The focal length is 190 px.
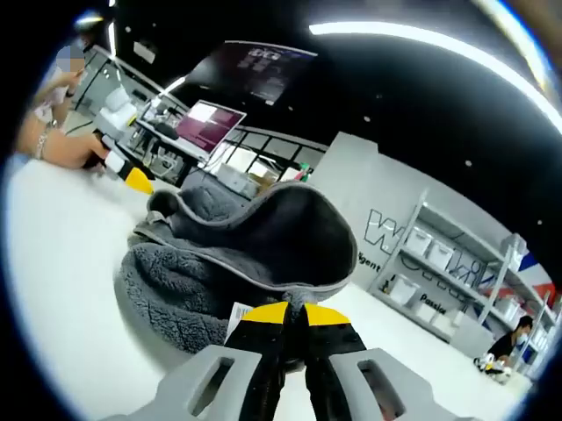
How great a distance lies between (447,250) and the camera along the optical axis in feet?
4.829

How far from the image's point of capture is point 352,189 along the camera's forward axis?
2707mm

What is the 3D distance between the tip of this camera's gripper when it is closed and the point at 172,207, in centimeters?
17.8

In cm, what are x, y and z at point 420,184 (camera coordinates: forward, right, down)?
(234.5, 195.7, -53.7)

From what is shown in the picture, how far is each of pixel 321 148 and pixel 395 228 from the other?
2.373 meters

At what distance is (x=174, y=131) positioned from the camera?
0.445 meters

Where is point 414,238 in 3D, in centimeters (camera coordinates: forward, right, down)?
(170.9, 131.5, 20.3)

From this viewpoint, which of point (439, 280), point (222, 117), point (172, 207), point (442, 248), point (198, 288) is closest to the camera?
point (198, 288)

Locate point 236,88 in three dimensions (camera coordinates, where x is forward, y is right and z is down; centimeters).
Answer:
(59.0, -22.7, -53.3)

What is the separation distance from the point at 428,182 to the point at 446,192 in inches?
13.36

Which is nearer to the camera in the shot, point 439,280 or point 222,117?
point 222,117

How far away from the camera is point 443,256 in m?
1.484

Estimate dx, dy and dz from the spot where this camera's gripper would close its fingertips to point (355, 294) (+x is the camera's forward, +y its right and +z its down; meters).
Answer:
(0.519, 0.228, 0.232)

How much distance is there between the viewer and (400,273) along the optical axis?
7.092 feet

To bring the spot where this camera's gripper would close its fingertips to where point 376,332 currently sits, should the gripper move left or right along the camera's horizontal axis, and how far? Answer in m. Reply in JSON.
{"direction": "right", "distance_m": 0.180}

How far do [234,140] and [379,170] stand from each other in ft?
14.591

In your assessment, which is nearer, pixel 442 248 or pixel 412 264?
pixel 442 248

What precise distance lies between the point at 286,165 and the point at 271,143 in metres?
0.919

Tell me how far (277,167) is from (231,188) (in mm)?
2226

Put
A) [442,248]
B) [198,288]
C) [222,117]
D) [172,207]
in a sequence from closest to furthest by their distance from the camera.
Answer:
1. [198,288]
2. [172,207]
3. [222,117]
4. [442,248]

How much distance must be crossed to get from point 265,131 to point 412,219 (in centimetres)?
441.3

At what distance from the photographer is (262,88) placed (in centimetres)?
57.9

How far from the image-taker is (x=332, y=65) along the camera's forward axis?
1679 mm

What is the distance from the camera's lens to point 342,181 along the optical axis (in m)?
2.764

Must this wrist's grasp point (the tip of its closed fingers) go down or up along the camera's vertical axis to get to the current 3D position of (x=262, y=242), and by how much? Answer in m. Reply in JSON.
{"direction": "up", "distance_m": 0.033}

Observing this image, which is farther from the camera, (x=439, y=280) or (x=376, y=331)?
(x=439, y=280)

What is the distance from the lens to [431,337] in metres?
0.565
